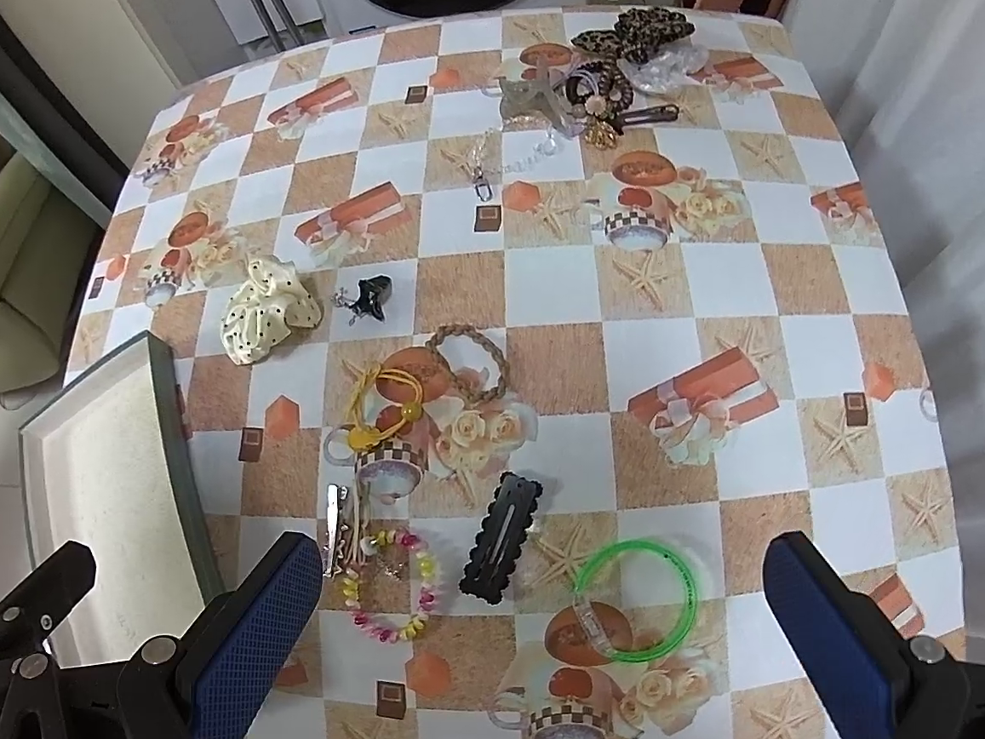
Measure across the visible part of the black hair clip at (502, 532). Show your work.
Real size: about 8.0 cm
Edges: (478, 597), (523, 477)
Apparent size = sqrt((523 - 478)^2 + (597 - 477)^2) = 128 px
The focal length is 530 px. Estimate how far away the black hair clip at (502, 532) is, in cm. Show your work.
Distance from the camera = focal length * real size / apparent size = 530 * 8.0 / 128 = 33.1 cm
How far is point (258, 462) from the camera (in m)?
0.341
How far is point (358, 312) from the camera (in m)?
0.371
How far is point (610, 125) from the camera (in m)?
0.417
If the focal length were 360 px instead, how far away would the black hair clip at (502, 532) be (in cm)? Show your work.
Distance from the camera = focal length * real size / apparent size = 360 * 8.0 / 128 = 22.5 cm
